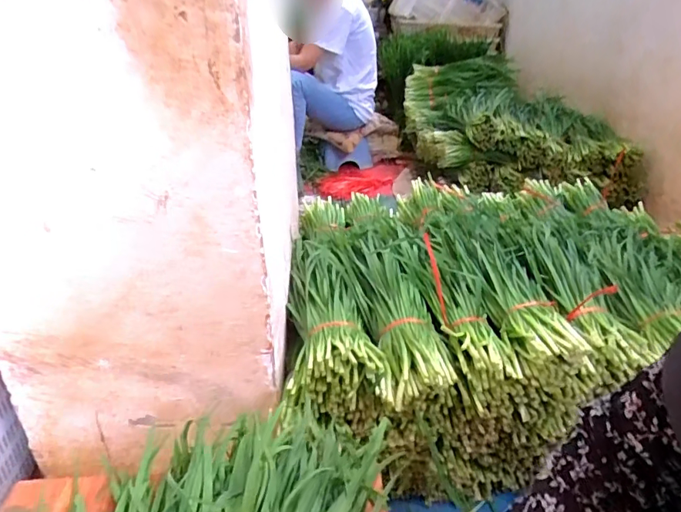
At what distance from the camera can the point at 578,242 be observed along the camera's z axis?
1.019 m

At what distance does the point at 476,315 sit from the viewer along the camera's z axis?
77.9 cm

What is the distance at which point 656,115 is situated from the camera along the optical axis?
1757 mm

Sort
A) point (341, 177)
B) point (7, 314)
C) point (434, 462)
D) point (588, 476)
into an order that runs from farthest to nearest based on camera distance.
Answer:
point (341, 177) > point (434, 462) > point (7, 314) > point (588, 476)

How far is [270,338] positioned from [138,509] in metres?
0.262

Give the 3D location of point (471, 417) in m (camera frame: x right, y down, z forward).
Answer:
(0.189, 0.232, 0.706)

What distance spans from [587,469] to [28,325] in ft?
2.165

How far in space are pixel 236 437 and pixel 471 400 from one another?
0.330 metres

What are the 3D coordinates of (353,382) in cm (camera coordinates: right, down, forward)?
(1.9, 17.7, 68.6)

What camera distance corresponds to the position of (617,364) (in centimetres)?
69.5

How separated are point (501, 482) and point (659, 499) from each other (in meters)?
0.535

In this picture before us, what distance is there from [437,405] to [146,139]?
506 millimetres

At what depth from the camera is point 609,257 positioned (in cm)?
100.9

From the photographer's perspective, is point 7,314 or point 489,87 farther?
point 489,87

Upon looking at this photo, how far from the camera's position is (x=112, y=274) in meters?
0.604

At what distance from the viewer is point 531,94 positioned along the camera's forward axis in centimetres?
212.4

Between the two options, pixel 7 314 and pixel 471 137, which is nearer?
pixel 7 314

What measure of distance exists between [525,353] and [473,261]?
295mm

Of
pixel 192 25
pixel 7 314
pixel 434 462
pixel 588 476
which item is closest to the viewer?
pixel 588 476

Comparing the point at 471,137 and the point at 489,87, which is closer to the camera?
the point at 471,137

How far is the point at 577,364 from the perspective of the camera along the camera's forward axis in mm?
675

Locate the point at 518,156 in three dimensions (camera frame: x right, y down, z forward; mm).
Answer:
(628, -349, 1732)

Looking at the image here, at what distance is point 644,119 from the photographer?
69.69 inches
